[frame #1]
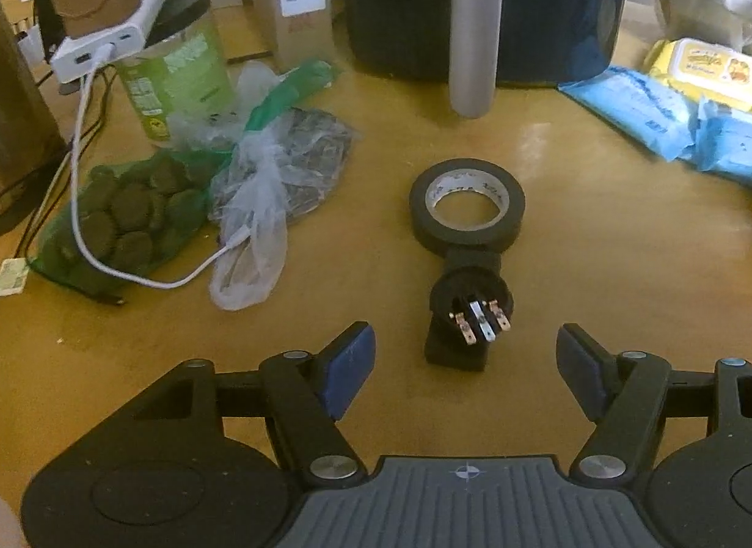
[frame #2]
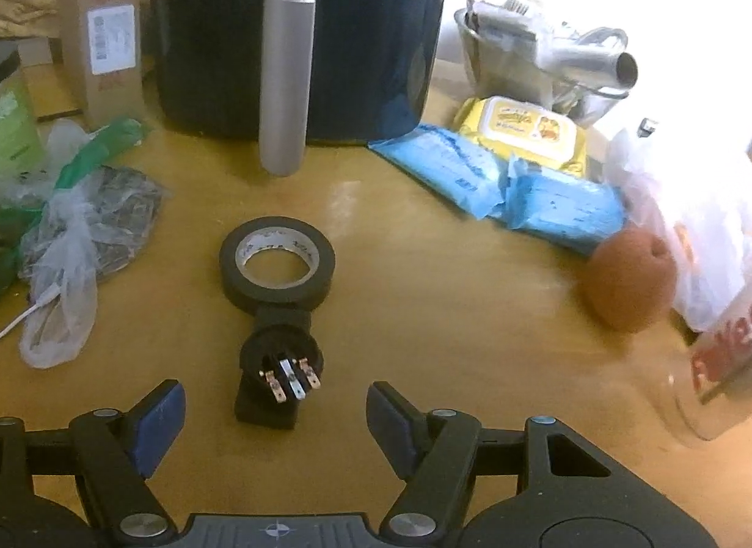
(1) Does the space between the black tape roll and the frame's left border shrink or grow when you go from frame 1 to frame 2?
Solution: shrink
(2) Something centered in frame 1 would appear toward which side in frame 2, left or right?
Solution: left
